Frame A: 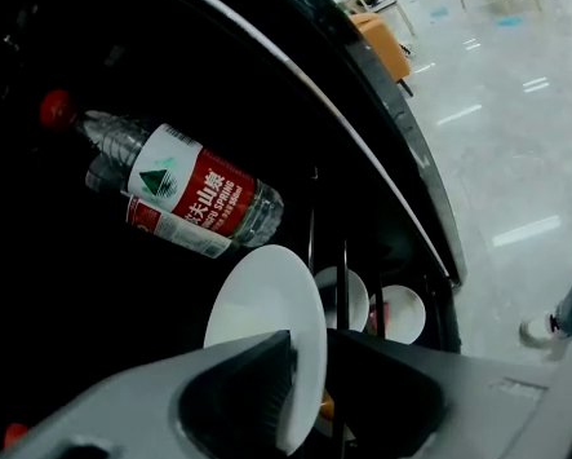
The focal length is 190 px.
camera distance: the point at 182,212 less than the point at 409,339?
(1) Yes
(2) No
1
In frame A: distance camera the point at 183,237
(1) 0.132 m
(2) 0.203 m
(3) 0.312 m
2
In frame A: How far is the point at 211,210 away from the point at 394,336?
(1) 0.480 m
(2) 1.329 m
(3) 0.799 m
1
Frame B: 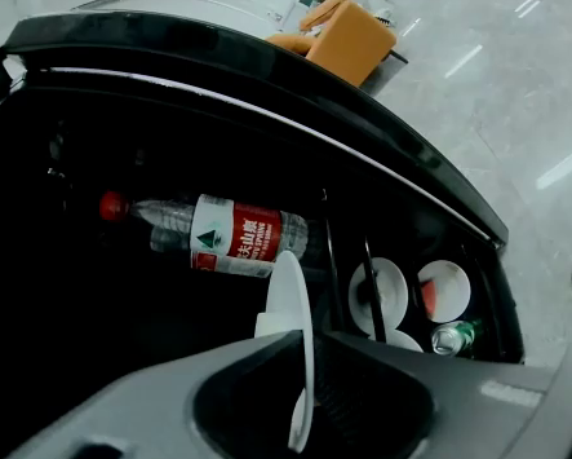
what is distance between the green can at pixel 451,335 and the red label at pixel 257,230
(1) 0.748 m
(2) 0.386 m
2
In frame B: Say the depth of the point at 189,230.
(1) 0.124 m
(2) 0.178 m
2
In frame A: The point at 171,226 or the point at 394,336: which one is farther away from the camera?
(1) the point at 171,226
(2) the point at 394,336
2
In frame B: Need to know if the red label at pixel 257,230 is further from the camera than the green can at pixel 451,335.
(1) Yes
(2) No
2
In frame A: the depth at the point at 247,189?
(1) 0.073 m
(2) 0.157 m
2
